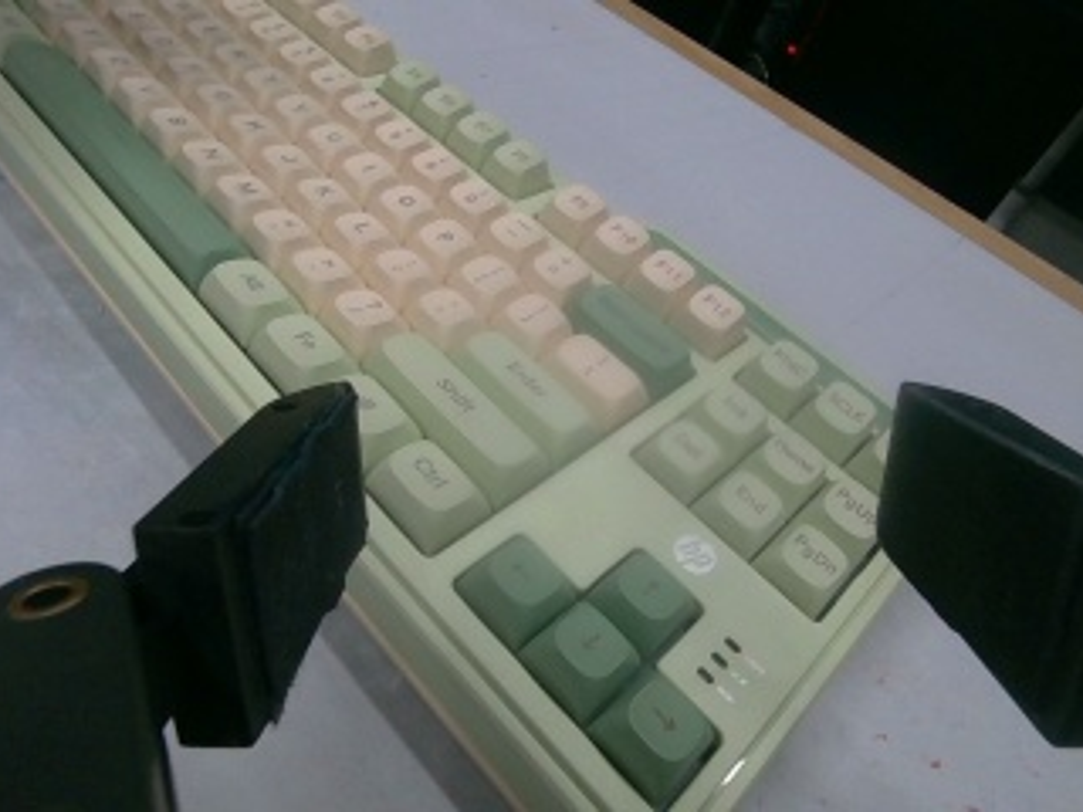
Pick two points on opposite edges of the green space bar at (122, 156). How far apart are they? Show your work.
Physical span ≈ 1.7 cm
Edges: (97, 180), (142, 139)
Span in the image = √((142 - 97)² + (180 - 139)²) = 61 px
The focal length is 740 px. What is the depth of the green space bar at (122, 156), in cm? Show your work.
Depth = focal length × physical span / span in the image = 740 × 1.7 / 61 = 20.6 cm
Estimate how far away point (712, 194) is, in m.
0.353
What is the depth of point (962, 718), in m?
0.188
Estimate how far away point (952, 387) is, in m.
0.296
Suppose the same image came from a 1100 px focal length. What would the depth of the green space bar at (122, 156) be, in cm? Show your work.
Depth = focal length × physical span / span in the image = 1100 × 1.7 / 61 = 30.7 cm
